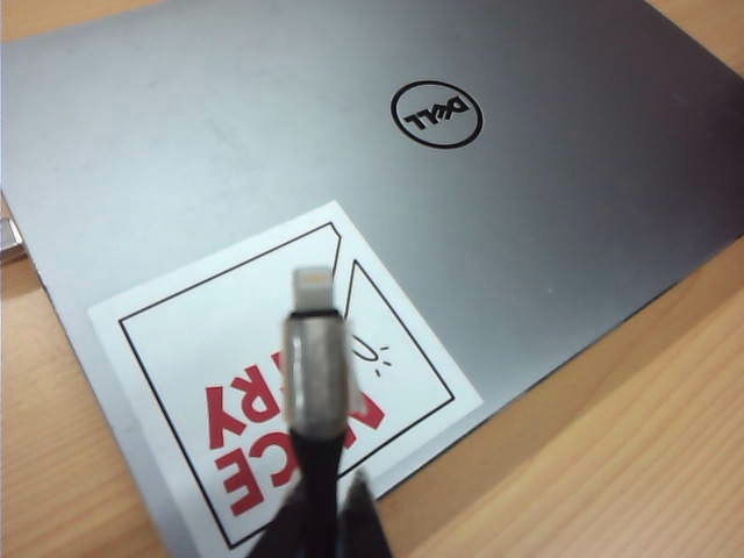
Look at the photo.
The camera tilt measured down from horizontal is 60°.
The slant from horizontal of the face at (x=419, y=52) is 0°.
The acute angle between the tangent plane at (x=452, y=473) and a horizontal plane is 0°.
